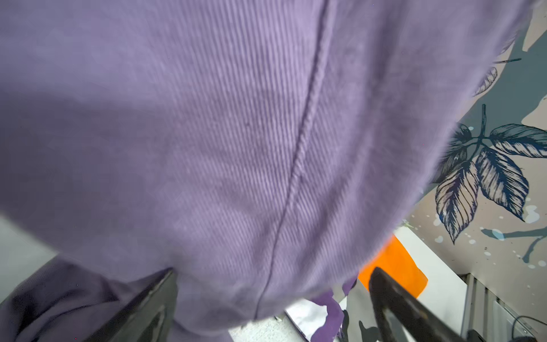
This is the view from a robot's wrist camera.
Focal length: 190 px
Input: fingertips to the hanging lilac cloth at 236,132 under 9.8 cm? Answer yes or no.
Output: Yes.
